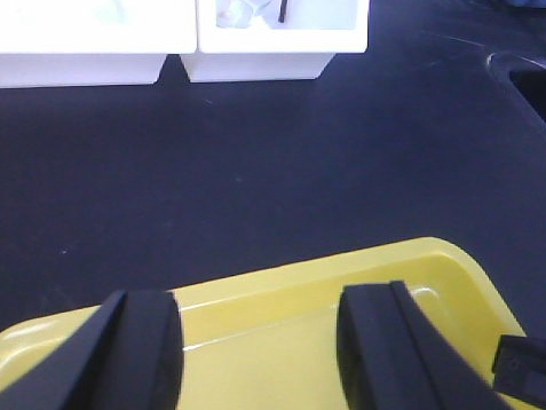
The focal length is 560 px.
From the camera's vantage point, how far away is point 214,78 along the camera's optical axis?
0.472 m

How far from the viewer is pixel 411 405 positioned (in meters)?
0.079

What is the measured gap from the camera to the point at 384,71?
57.5 centimetres

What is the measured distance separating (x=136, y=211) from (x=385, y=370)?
1.010 feet

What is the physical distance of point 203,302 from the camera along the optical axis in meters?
0.318

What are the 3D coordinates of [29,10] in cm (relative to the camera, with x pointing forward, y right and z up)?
(44.3, -19.5, 15.5)

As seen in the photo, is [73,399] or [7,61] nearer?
[73,399]

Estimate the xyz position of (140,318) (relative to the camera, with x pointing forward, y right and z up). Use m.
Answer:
(0.106, -0.025, -0.021)

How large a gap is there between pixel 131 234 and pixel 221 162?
97mm

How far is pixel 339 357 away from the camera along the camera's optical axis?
11.5cm

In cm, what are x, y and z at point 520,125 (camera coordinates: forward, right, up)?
(60.5, 26.2, 8.5)

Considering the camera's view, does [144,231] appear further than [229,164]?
No

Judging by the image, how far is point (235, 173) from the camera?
1.390ft

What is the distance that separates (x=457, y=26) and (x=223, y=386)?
0.541 meters

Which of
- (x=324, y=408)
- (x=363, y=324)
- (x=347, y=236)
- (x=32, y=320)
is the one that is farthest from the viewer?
(x=347, y=236)

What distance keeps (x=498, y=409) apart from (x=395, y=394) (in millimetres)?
14

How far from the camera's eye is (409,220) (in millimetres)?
461

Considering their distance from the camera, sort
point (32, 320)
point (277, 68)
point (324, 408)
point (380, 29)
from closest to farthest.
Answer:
point (32, 320) → point (324, 408) → point (277, 68) → point (380, 29)

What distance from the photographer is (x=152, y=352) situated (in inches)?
3.73

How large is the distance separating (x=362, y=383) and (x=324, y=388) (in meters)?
0.274

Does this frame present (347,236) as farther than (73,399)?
Yes

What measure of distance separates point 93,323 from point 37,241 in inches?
10.43

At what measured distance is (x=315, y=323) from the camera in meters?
0.372
